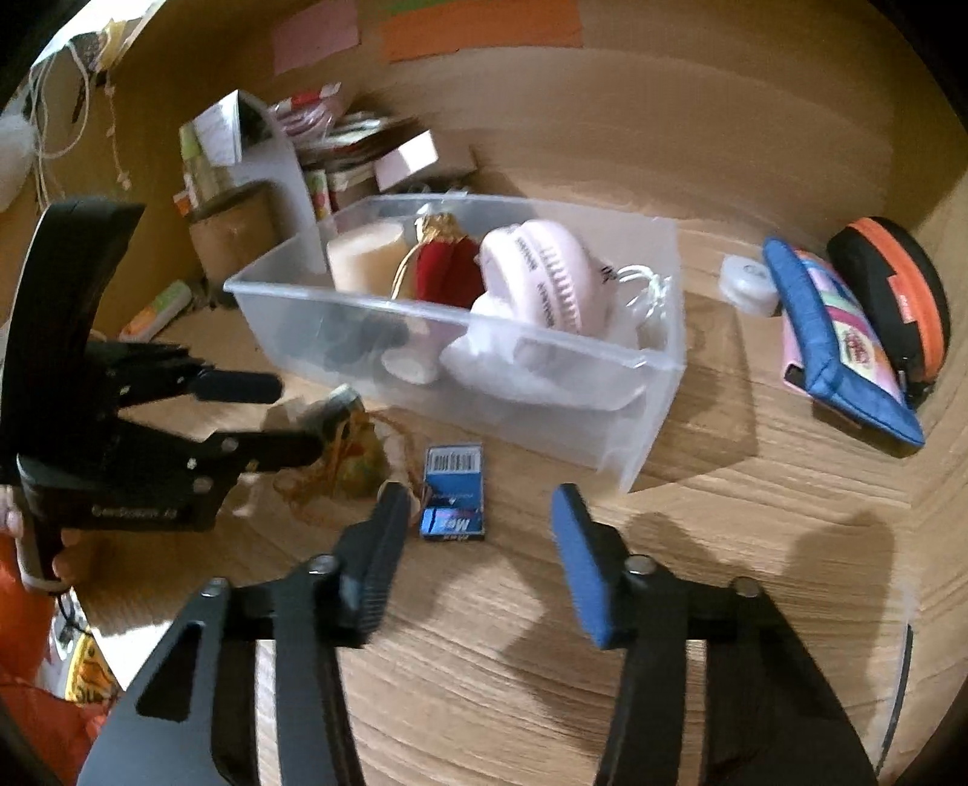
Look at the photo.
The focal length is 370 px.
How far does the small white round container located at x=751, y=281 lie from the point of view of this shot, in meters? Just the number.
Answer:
0.247
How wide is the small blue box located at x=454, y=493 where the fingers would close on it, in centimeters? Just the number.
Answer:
2.5
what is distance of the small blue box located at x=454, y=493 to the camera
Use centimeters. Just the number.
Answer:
16.1
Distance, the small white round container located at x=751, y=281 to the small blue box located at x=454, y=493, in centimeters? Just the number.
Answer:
29.8
